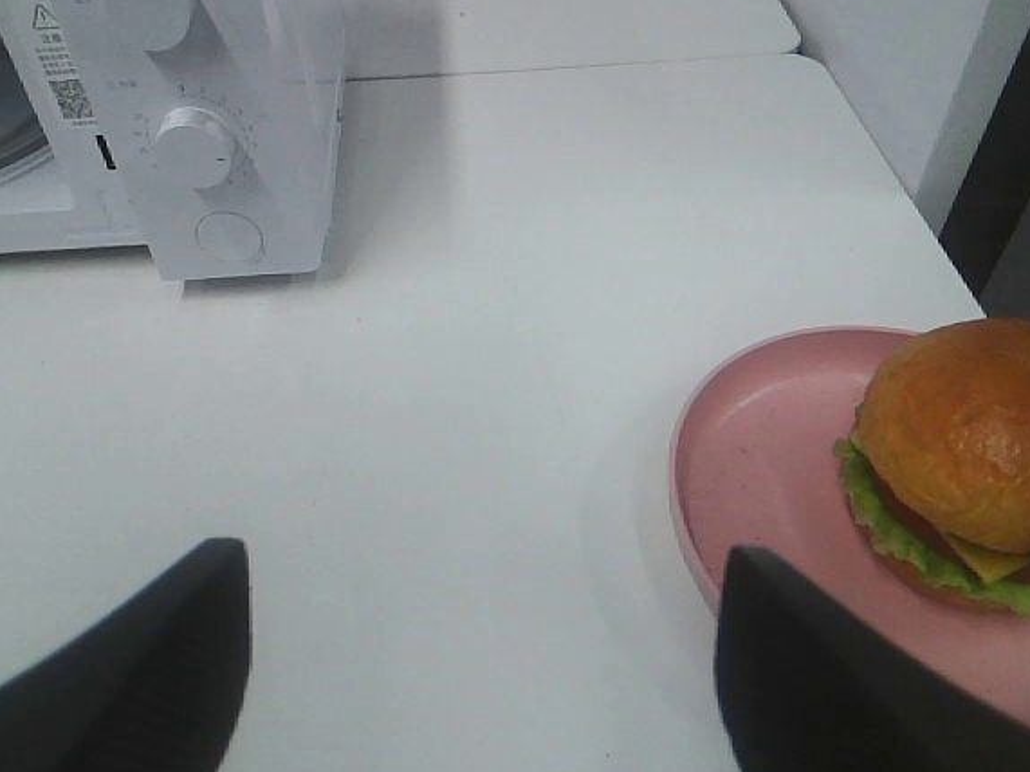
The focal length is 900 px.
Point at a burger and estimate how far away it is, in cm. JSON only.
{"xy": [967, 460], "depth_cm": 33.7}
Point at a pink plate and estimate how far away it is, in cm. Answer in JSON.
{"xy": [760, 468], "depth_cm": 42.2}
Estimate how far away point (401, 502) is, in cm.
42.1
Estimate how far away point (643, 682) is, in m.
0.359
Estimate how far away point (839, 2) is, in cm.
64.8
